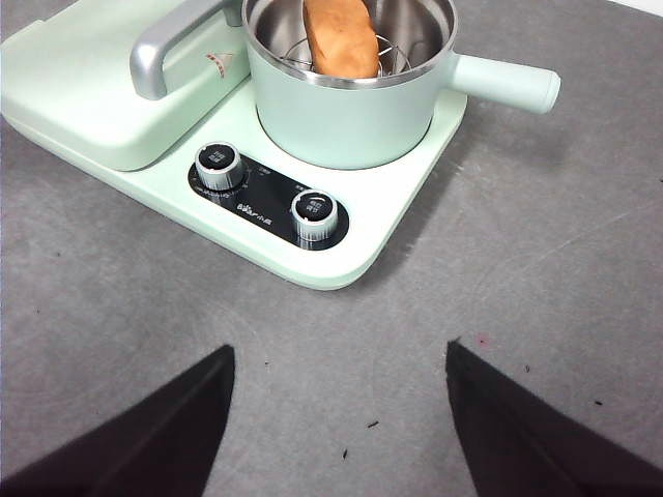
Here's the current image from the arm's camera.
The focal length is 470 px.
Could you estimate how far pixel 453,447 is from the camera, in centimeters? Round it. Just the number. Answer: 32
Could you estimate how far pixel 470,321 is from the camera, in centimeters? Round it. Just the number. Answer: 37
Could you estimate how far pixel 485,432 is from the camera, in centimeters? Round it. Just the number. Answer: 10
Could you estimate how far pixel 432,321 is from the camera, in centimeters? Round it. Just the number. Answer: 37
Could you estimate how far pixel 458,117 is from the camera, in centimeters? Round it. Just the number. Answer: 41
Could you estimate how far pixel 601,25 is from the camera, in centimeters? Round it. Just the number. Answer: 58
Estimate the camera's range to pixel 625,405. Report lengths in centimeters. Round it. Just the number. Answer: 34
